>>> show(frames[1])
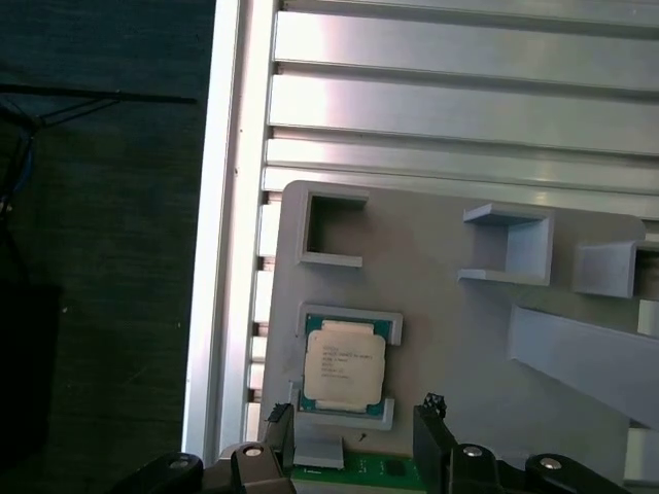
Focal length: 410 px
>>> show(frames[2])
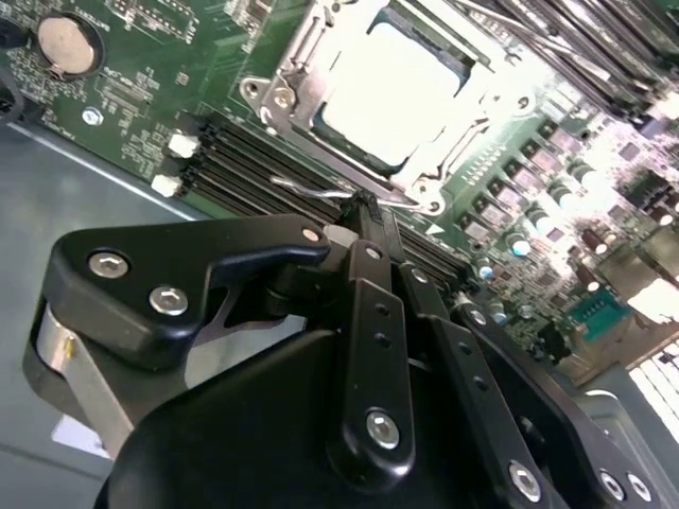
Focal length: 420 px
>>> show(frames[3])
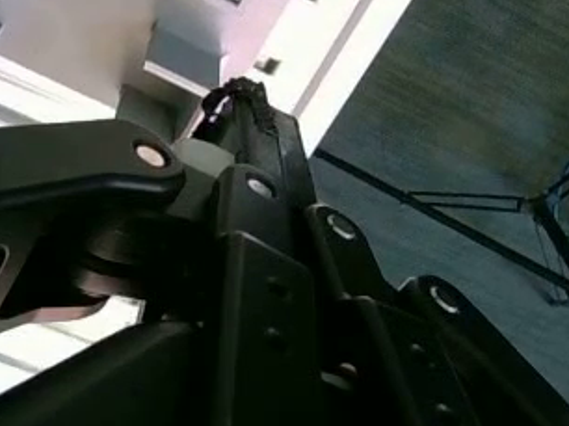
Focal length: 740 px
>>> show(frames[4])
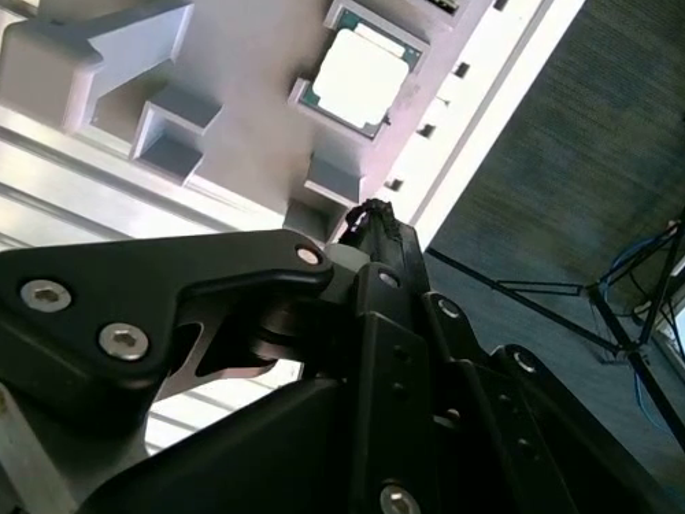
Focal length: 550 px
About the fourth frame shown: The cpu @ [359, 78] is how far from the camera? roughly 29.8 cm
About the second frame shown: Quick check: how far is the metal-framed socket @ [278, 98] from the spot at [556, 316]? roughly 18.5 cm
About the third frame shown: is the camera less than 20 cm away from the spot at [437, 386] yes
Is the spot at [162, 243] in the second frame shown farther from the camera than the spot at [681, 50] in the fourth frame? no
